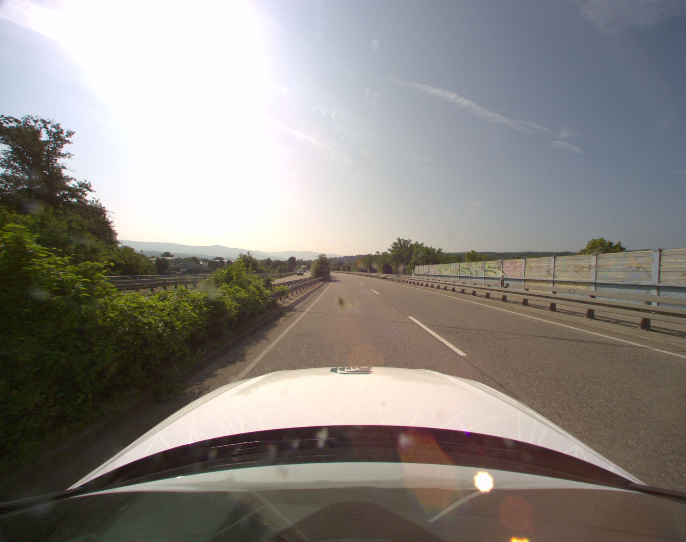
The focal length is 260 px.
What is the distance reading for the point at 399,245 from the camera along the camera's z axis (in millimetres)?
47011

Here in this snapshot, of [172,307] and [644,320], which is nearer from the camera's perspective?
[172,307]

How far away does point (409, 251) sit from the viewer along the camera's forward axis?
42970mm

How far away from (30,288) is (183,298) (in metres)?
2.39

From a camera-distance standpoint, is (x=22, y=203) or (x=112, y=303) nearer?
(x=112, y=303)

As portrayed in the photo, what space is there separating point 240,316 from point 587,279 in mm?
13147

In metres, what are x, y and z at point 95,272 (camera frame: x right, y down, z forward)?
(-2.76, 0.04, 2.80)

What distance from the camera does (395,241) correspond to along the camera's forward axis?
4871cm

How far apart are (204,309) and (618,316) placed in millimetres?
11081

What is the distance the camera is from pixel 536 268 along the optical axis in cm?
1333

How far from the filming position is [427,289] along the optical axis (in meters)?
18.9

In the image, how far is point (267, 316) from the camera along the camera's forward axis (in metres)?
7.83

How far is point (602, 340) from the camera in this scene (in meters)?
5.22

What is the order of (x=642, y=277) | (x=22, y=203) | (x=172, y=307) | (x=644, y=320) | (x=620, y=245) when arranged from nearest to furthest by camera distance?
1. (x=172, y=307)
2. (x=644, y=320)
3. (x=642, y=277)
4. (x=22, y=203)
5. (x=620, y=245)

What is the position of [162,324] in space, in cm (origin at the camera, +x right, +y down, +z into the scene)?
(-234, 68, 325)

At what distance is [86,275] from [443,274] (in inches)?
1021

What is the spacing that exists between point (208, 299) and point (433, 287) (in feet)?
59.8

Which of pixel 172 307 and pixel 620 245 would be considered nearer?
pixel 172 307

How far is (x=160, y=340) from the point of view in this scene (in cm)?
351

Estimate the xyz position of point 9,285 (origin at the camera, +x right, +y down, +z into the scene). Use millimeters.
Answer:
(-3110, 150, 2362)

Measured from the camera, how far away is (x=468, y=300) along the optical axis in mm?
12170

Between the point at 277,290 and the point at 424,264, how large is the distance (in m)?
29.3

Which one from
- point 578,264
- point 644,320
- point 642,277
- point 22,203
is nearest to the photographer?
point 644,320
